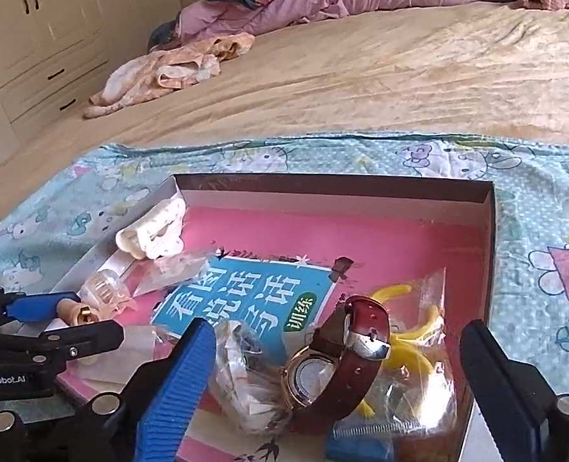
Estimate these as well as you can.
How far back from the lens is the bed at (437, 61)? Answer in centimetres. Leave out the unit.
60.5
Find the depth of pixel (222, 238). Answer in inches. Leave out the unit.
13.3
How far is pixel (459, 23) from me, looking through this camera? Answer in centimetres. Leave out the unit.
83.3
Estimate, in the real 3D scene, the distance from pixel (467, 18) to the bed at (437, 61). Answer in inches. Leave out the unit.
18.1
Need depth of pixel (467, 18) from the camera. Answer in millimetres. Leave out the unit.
881
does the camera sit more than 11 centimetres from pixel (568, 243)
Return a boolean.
True
